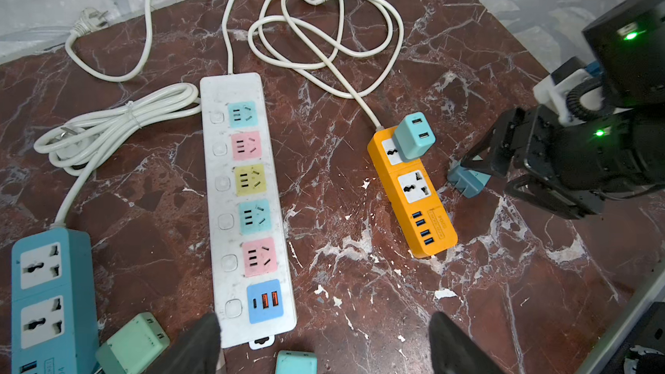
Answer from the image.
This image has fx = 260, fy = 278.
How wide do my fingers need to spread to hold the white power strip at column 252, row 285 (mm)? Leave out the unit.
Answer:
79
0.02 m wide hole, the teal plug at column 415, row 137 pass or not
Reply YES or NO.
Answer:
NO
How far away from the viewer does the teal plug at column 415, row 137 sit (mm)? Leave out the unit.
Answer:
298
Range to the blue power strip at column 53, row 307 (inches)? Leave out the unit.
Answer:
9.8
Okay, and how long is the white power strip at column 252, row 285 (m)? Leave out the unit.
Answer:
0.313
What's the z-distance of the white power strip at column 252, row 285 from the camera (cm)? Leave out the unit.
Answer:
27.2
